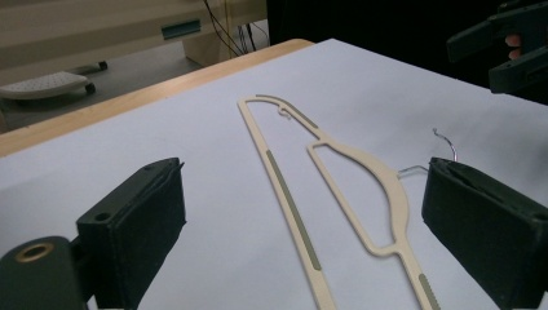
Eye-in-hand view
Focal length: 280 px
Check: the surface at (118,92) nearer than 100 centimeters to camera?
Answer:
No
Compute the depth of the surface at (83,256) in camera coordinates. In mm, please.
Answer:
62 millimeters
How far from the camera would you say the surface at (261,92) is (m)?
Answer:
0.437 meters
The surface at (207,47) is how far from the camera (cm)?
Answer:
177.4 centimeters
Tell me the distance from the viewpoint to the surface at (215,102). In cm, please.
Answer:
41.4 centimeters
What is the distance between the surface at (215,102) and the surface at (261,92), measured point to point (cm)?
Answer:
7.4 centimeters
